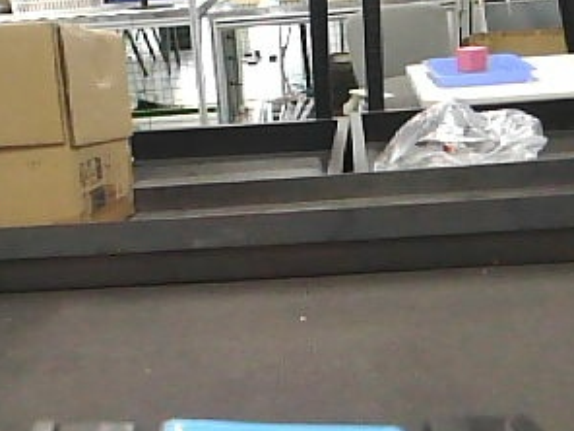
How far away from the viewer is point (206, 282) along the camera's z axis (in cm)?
102.3

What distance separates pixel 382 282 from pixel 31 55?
430 millimetres

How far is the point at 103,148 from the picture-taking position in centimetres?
111.5

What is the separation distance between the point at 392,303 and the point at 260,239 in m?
0.160

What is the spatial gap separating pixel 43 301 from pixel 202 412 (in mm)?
330

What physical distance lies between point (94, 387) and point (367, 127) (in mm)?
1142

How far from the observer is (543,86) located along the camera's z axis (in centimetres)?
205.2

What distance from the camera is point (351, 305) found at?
0.933 m

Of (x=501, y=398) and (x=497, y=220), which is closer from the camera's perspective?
(x=501, y=398)

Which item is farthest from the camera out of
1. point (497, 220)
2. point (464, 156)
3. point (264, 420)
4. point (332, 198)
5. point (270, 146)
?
point (270, 146)

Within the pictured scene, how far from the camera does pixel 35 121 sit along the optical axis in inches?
39.68

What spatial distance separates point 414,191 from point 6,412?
0.608m

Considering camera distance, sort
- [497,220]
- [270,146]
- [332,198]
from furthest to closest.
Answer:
1. [270,146]
2. [332,198]
3. [497,220]

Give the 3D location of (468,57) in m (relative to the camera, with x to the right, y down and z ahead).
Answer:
(0.423, -0.369, 2.257)

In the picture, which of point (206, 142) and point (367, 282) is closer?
point (367, 282)

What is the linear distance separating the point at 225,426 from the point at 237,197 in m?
1.107

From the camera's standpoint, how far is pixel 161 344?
884mm

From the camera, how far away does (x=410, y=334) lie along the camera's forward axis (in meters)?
0.859

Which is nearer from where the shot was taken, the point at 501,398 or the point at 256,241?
the point at 501,398

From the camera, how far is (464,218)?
0.976m

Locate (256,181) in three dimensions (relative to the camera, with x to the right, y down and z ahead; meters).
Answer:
(-0.038, -0.042, 1.203)

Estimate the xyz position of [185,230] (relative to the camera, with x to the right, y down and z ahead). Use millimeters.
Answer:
(-106, 15, 1002)

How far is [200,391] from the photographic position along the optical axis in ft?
2.589
